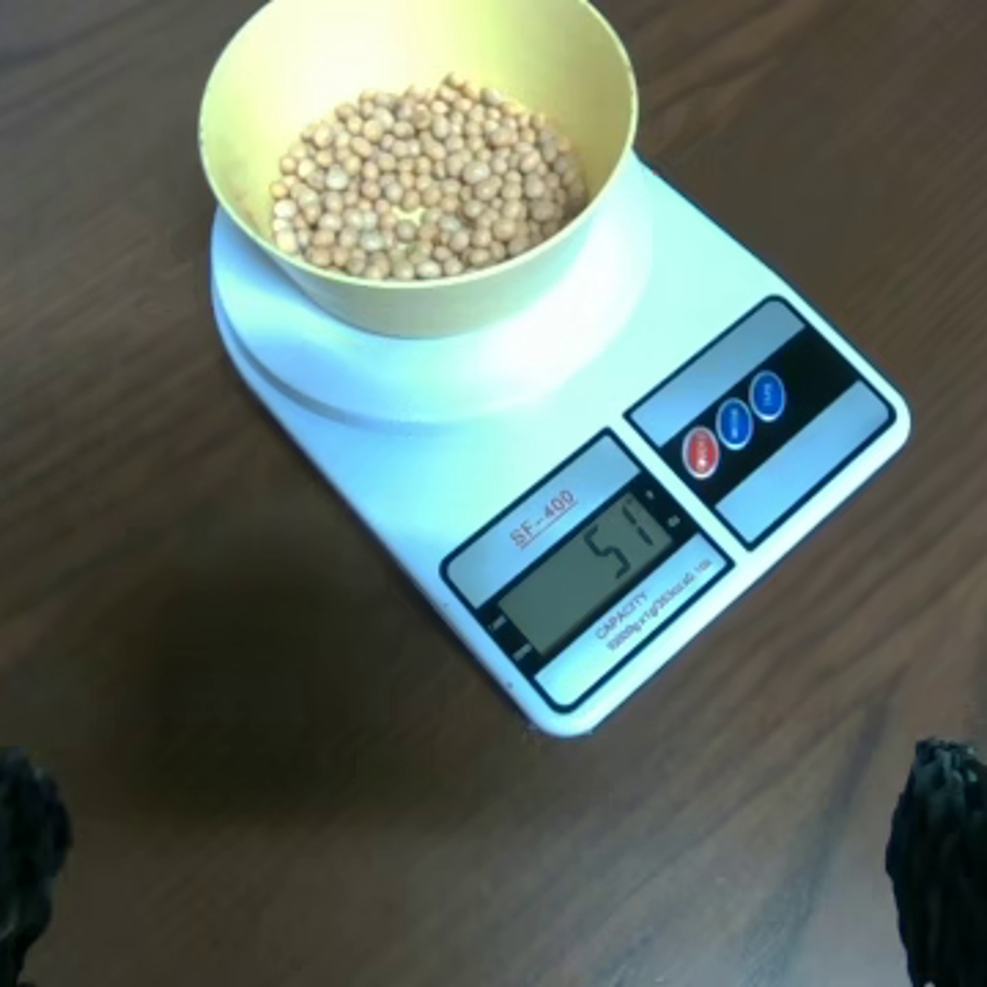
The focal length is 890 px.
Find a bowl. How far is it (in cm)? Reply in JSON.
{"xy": [322, 50], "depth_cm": 27.0}
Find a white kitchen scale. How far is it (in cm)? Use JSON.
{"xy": [590, 456], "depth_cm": 26.5}
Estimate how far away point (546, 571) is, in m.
0.255
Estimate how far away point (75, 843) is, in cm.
24.9
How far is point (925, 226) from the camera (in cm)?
31.9
